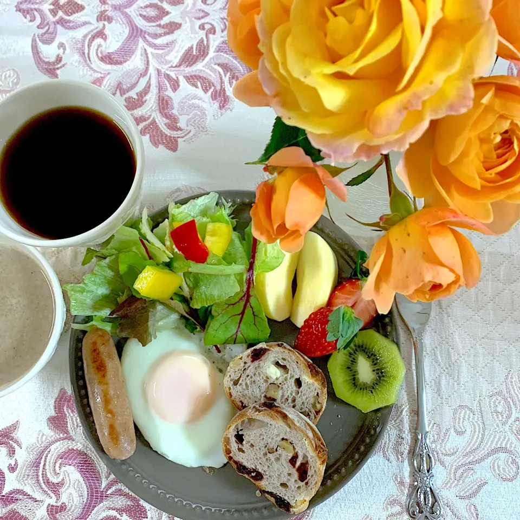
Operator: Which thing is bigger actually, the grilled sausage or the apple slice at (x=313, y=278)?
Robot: The grilled sausage wins.
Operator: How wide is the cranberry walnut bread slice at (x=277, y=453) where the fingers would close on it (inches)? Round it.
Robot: Maybe 2 in.
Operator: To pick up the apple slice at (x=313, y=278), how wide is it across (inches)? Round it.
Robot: Maybe 1 in.
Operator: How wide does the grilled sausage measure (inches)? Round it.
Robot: I'd estimate 1 in.
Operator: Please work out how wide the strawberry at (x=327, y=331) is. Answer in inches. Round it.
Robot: 1 in wide.
